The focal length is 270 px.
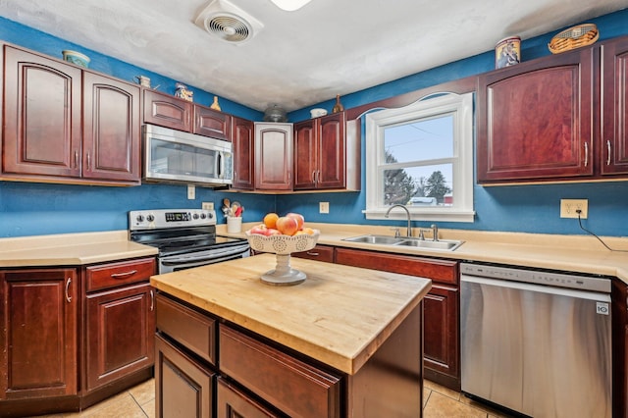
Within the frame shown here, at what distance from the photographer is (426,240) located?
235cm

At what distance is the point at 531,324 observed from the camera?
147 centimetres

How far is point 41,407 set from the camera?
1611mm

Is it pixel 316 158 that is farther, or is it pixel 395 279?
pixel 316 158

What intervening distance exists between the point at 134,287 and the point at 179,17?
182 cm

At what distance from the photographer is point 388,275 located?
1186 millimetres

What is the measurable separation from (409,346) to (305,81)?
254 cm

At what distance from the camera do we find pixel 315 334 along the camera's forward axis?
640mm

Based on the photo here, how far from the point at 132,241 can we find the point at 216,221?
0.87 meters

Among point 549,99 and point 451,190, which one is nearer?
point 549,99

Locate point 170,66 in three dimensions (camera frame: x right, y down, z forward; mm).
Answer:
(-1278, -1269, 2408)

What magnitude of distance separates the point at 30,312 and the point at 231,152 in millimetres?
1851

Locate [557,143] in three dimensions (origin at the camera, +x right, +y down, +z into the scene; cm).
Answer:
(151, -40, 168)

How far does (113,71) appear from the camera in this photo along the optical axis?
2.30 meters

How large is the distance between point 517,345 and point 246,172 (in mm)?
2675

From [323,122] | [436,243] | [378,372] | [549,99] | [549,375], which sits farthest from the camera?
[323,122]

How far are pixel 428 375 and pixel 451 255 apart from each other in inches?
34.7

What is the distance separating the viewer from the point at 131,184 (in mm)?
2150

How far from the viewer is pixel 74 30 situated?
1951mm

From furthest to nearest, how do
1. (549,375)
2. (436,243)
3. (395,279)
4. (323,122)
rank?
(323,122) > (436,243) > (549,375) > (395,279)

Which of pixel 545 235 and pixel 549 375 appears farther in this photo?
pixel 545 235

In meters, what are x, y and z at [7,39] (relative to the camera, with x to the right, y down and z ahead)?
(-2.09, -1.15, 1.84)

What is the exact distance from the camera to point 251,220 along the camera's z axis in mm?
3475
